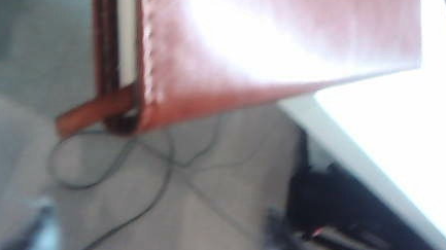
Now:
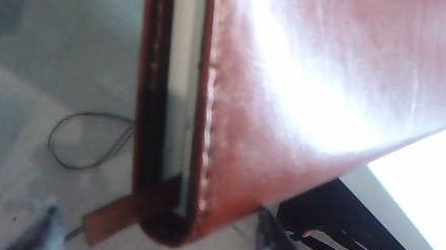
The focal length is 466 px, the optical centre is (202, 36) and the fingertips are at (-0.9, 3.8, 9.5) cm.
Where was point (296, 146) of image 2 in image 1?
[232, 65]
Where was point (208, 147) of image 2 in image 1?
[149, 50]
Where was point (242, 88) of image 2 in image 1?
[173, 5]
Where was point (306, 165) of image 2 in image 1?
[246, 83]
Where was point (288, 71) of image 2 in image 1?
out of view
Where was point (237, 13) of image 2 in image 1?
out of view
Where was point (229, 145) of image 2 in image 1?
[168, 50]
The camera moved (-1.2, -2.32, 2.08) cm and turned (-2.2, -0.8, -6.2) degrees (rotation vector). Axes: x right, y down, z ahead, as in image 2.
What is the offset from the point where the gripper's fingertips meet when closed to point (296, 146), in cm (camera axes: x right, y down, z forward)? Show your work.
Match in image 1: (232, 65)
Lens distortion: small
Without the rotation = (232, 65) rotated by (2.2, 0.8, 6.2) degrees = (236, 51)
Shift in y = 51 - 146 = -95 px
Pixels from centre = 51 - 36 = 15 px
Depth = (focal length * move down - pixels from centre * move ahead) / shift = (466 * (-2.32) - 15 * 2.08) / (-95) = (-1081.12 - 31.2) / (-95) = -1112.32 / (-95) = 11.7 cm
Right of the camera = (x - centre x) * depth / focal length = (296 - 202) * 11.7 / 466 = 2.4 cm
Down from the camera = (y - centre y) * depth / focal length = (146 - 36) * 11.7 / 466 = 2.8 cm
Offset = (right, down, depth) - fingertips = (2.4, 2.8, 11.7) - (-0.9, 3.8, 9.5) = (3.3, -1.0, 2.2) cm
Is that point where the fingertips would close? no
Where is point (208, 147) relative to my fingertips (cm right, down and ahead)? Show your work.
Match in image 1: (149, 50)
Lens distortion: small
Without the rotation = (149, 50) rotated by (2.2, 0.8, 6.2) degrees = (155, 27)
Shift in y = 27 - 147 = -120 px
Pixels from centre = 27 - 36 = -9 px
Depth = (focal length * move down - pixels from centre * move ahead) / shift = (466 * (-2.32) - (-9) * 2.08) / (-120) = (-1081.12 - (-18.72)) / (-120) = -1062.4 / (-120) = 8.9 cm
Right of the camera = (x - centre x) * depth / focal length = (208 - 202) * 8.9 / 466 = 0.1 cm
Down from the camera = (y - centre y) * depth / focal length = (147 - 36) * 8.9 / 466 = 2.1 cm
Offset = (right, down, depth) - fingertips = (0.1, 2.1, 8.9) - (-0.9, 3.8, 9.5) = (1.0, -1.7, -0.6) cm
Is that point where the fingertips would close? no
